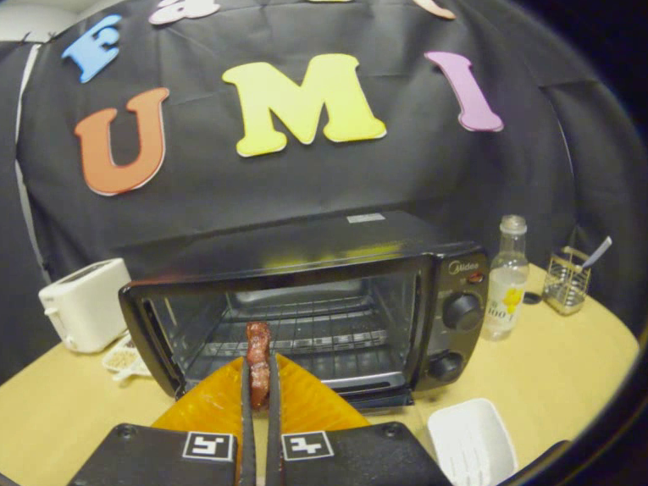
Q1. Are the camera and the spot at (207, 328) separated by more than 0.6 m?
A1. No.

Q2. Are the camera and the spot at (169, 67) separated by more than 1 m?
A2. No.

Q3. Are the camera and the spot at (279, 196) separated by more than 0.3 m?
A3. Yes.

Q4. Are the camera and the spot at (218, 401) separated by more than 0.2 m?
A4. No.

Q5. Are the camera and the spot at (42, 158) separated by more than 0.3 m?
A5. Yes.

Q6. Are the camera and the spot at (152, 416) separated by more than 0.1 m?
A6. Yes.

Q7. Estimate how far from the lens the spot at (43, 159) is. No need to be exact.
A7. Roughly 0.47 m.

